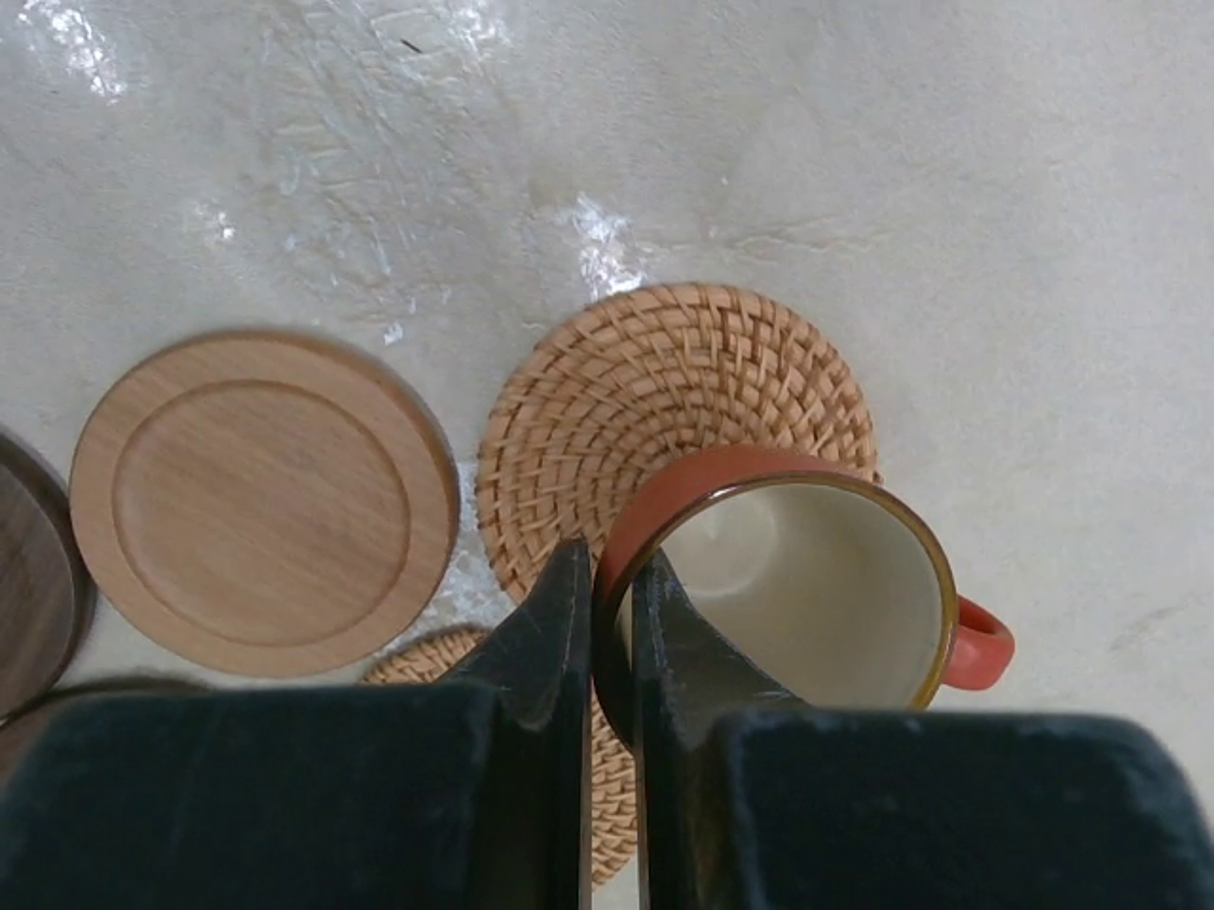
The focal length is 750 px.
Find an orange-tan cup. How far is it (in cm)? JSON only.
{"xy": [810, 567], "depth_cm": 17.1}
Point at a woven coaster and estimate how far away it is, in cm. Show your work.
Pixel: (668, 370)
Endpoints: (476, 478), (839, 357)
Size in the image = √((839 − 476)² + (478 − 357)²) = 383 px
True size ≈ 9.7 cm
Depth = focal length × true size ÷ size in the image = 750 × 9.7 ÷ 383 = 19.0 cm
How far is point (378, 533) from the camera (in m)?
0.187
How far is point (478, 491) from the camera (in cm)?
18.9
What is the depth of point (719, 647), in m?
0.090
